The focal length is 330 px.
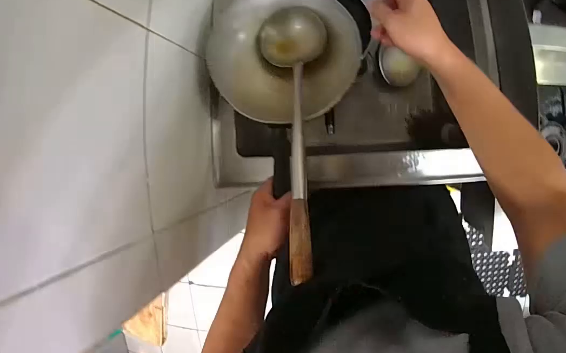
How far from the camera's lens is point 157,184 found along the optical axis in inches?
18.65

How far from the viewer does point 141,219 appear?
435mm

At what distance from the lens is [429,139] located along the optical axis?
96.9 cm

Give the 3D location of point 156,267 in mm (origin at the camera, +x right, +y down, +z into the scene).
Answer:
(-189, 136, 457)

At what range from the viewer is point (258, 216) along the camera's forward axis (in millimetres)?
509

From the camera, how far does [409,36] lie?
38.0cm

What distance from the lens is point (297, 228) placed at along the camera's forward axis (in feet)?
1.45

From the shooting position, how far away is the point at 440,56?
0.36 m

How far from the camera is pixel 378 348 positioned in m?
0.26

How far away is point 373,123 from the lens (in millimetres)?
1025
